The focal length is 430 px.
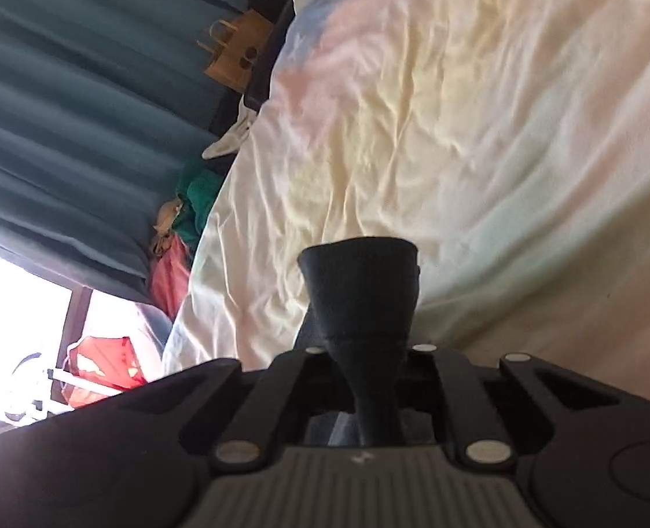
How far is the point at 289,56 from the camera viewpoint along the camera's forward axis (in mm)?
756

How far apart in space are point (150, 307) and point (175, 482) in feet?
4.933

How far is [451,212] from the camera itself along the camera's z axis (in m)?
0.286

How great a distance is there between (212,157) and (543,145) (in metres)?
1.282

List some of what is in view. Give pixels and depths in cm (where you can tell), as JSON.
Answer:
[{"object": "bed", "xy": [559, 98], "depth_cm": 21.1}, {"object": "dark garment", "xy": [366, 295]}]

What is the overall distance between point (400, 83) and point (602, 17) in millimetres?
236

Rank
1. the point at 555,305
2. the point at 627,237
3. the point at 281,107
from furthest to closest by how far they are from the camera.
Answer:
1. the point at 281,107
2. the point at 555,305
3. the point at 627,237

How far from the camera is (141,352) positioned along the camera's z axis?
4.752 feet

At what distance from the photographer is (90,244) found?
1.451 metres

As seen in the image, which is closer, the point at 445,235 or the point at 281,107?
the point at 445,235

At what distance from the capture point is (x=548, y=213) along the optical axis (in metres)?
0.204

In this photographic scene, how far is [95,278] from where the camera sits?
1.412m

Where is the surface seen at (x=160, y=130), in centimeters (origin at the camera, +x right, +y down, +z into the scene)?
(-68.8, -53.2, 163.2)

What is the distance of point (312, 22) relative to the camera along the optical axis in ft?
2.287

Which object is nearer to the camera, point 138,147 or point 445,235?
point 445,235

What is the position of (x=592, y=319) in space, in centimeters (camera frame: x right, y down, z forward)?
(11.5, 2.6, 16.1)

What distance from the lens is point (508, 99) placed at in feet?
0.829

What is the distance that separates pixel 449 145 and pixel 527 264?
13.7 cm
